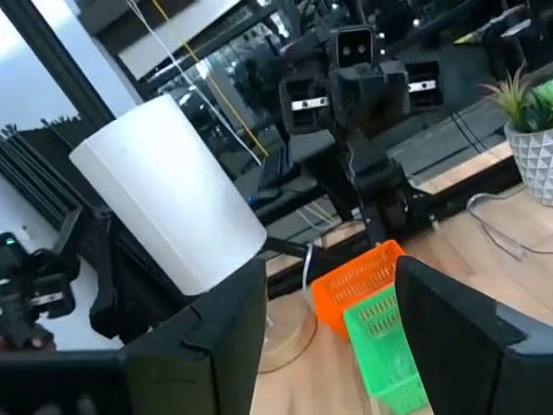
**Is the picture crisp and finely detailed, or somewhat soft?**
The picture is somewhat soft, with little fine detail.

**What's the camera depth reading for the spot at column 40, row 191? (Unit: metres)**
~2.651 metres

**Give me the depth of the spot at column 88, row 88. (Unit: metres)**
~0.624 metres

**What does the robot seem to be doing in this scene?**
It seems to be reaching toward the small plastic baskets on the wooden surface with its gripper open.

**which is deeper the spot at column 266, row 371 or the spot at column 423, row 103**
The spot at column 266, row 371

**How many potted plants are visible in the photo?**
One

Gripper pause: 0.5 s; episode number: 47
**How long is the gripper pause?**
The gripper pause is 0.5 s.

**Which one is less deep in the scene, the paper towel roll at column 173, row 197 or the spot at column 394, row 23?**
The paper towel roll at column 173, row 197

